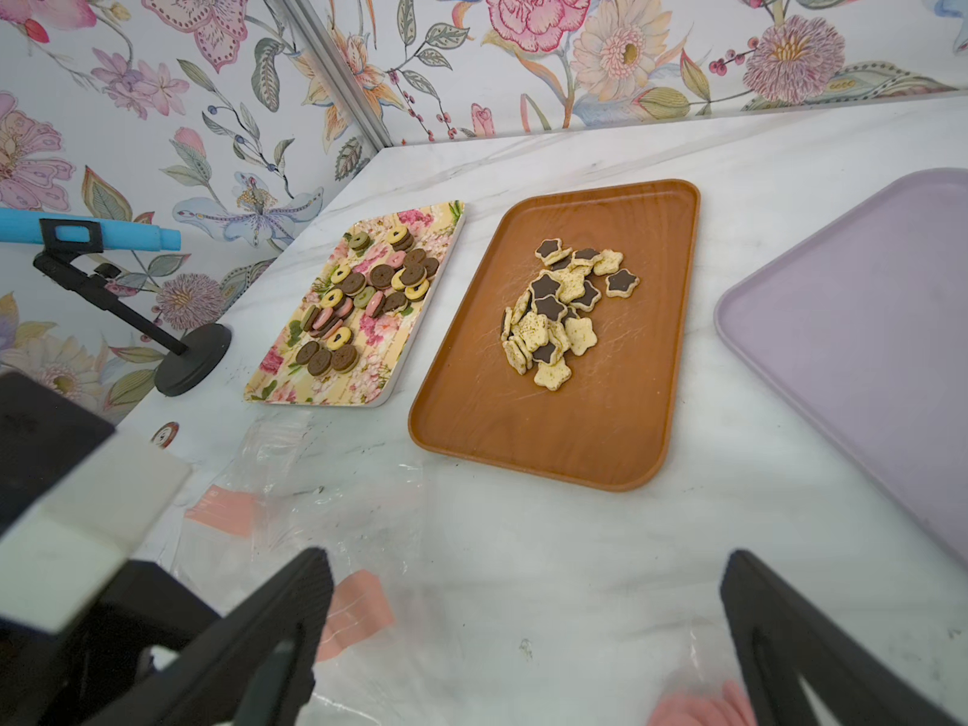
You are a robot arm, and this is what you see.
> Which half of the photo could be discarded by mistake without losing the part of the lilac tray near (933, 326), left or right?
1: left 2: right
1
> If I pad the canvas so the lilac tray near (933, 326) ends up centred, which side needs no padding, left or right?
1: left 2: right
1
